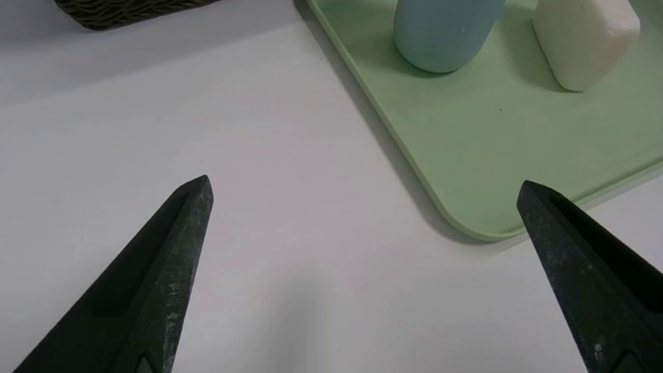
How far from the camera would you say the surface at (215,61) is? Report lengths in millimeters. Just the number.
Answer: 305
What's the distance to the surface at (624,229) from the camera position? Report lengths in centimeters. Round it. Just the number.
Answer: 26
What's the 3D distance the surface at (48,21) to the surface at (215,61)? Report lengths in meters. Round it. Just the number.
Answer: 0.14
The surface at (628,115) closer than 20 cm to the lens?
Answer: no
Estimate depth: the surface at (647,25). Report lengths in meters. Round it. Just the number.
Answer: 0.35
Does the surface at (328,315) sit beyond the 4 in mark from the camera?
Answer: yes
